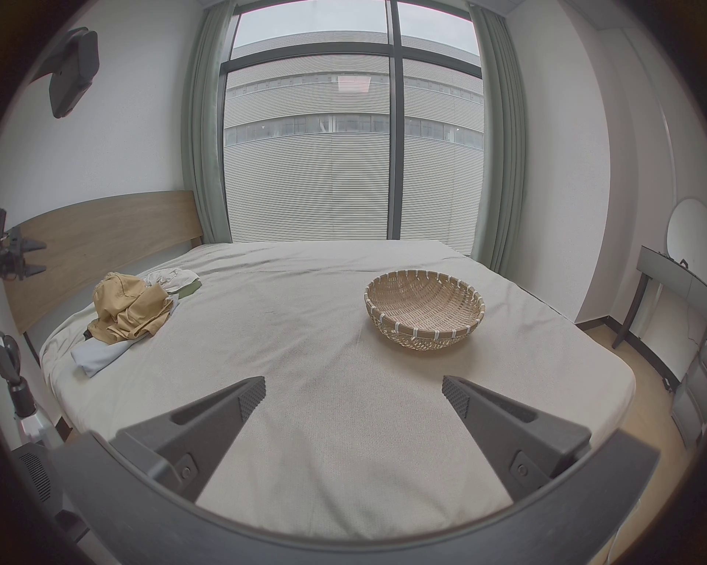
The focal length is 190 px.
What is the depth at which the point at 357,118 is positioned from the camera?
119.4 centimetres

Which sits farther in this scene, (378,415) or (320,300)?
(320,300)

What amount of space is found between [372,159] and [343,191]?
1.139 ft

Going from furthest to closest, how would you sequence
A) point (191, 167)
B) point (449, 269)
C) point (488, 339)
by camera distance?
point (191, 167)
point (449, 269)
point (488, 339)

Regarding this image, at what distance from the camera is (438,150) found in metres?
1.206

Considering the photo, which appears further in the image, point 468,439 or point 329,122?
point 329,122

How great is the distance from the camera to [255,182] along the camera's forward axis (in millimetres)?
1341

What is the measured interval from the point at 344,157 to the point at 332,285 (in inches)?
46.82

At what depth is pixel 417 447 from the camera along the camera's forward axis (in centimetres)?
19.1

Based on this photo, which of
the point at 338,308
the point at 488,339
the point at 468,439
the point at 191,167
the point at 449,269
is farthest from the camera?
the point at 191,167

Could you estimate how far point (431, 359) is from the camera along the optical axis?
1.105 feet

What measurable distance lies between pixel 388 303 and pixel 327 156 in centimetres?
133.9

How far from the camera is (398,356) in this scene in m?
0.349

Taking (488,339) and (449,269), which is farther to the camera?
(449,269)

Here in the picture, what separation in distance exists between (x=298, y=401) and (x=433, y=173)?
160.9 centimetres

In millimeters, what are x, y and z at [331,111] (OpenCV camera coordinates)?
(-163, -1331, 1157)

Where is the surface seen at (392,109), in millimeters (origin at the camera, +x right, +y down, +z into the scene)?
(299, -1323, 1114)

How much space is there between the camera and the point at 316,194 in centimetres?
141.6

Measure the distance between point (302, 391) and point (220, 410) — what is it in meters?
0.261

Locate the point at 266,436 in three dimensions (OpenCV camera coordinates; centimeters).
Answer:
(-11.8, 20.9, 20.6)

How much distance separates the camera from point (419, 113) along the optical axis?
43.30 inches

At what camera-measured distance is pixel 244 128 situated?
3.792ft

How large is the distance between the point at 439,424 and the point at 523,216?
1802mm
